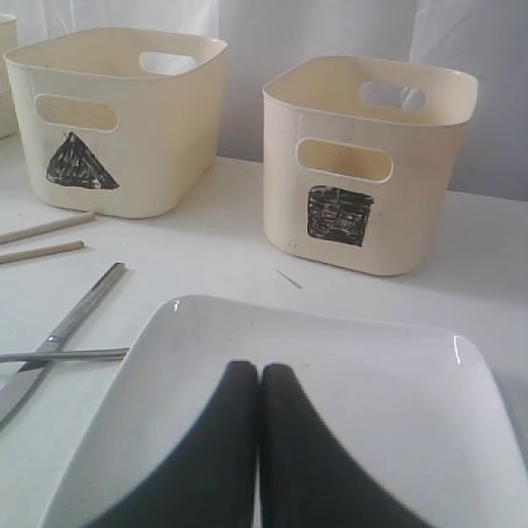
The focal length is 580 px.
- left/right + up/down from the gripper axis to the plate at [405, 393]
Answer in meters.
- You'd move 0.099 m right and 0.152 m down.
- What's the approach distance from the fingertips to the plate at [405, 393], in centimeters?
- Around 22.0 cm forward.
